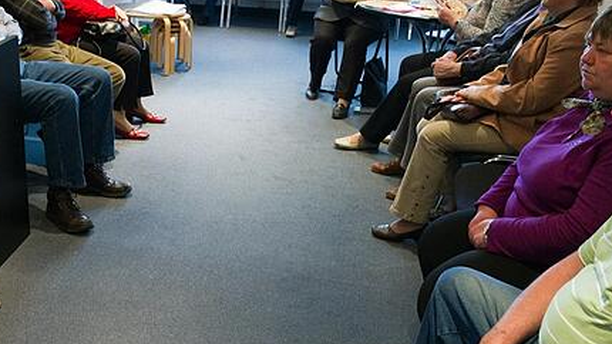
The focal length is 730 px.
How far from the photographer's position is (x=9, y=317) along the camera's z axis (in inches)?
89.6

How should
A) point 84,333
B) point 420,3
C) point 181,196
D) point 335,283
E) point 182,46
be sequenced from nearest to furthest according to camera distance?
1. point 84,333
2. point 335,283
3. point 181,196
4. point 420,3
5. point 182,46

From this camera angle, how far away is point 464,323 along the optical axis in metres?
1.66

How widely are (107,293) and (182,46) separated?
3.06 metres

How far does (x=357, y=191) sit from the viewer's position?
11.5 feet

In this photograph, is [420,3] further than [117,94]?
Yes

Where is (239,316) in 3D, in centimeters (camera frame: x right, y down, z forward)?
(-22, 48, 242)

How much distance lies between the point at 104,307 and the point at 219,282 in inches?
17.1

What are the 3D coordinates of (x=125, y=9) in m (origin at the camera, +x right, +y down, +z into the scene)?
(-1.29, -1.17, 5.16)

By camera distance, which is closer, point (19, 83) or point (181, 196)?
point (19, 83)

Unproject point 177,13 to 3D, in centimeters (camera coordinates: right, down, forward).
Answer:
(-90, -111, 504)

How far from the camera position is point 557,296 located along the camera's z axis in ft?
4.89

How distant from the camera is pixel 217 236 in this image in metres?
2.95

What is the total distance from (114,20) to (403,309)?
2.28m

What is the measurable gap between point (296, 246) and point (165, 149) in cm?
120

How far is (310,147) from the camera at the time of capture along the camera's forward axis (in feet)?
13.2

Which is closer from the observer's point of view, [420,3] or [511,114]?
[511,114]

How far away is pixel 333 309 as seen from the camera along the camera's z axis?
2520 millimetres

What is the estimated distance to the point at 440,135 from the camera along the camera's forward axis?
2.85 metres

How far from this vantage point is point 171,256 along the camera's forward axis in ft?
9.02

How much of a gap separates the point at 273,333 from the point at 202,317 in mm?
245

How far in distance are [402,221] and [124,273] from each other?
1.15 m

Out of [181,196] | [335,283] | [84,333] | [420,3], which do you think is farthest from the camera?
[420,3]
